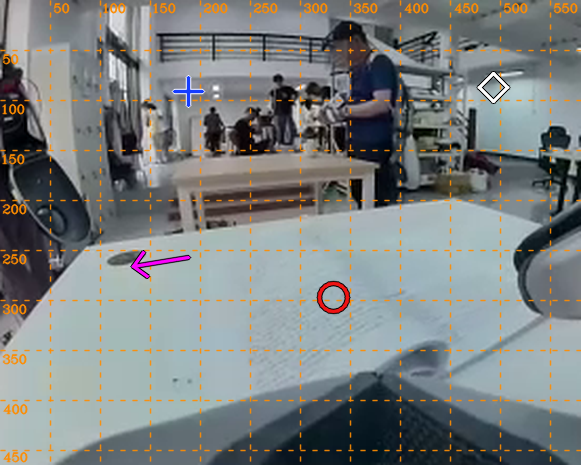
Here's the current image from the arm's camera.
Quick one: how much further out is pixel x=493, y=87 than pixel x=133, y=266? 14.1 feet
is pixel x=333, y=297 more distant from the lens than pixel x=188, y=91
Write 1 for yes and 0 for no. 0
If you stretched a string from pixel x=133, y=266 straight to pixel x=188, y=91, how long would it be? 17.4 feet
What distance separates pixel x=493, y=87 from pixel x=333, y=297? 21.0 feet
